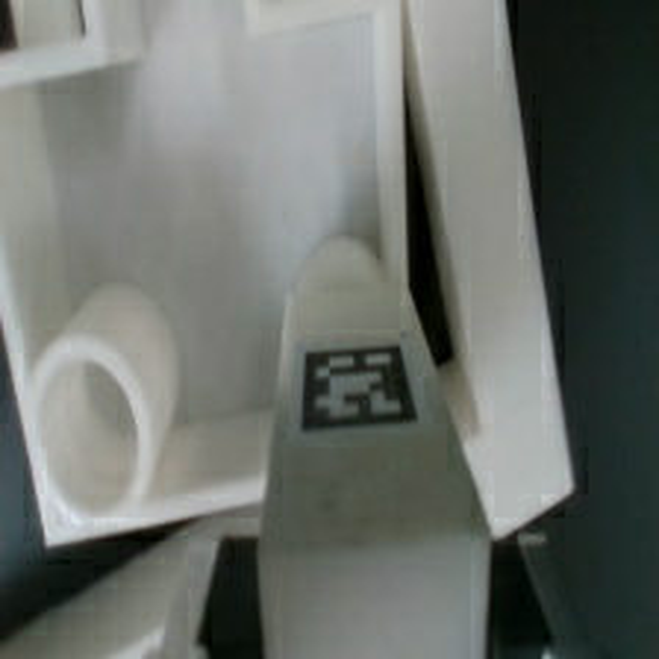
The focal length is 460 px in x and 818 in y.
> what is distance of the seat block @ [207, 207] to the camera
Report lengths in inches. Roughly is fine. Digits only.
5
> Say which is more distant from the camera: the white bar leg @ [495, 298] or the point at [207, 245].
point at [207, 245]
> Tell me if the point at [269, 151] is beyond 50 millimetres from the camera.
Yes
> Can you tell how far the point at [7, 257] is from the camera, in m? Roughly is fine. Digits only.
0.12
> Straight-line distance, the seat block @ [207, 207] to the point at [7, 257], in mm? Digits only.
52
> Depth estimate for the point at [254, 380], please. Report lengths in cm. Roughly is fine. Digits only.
15
